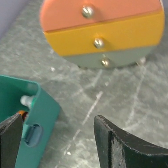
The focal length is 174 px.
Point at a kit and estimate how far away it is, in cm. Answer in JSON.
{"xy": [41, 111], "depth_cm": 39.1}
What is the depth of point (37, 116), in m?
0.381
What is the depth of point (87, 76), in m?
0.485
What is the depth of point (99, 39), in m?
0.337
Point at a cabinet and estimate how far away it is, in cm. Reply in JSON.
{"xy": [103, 28], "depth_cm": 31.7}
